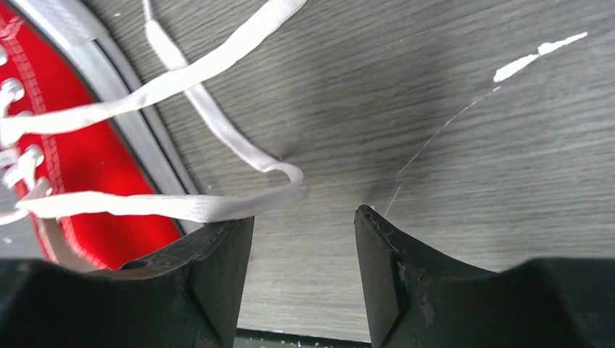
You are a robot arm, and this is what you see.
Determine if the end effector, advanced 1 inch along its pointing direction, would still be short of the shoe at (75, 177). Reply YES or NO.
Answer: NO
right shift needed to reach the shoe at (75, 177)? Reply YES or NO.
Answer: NO
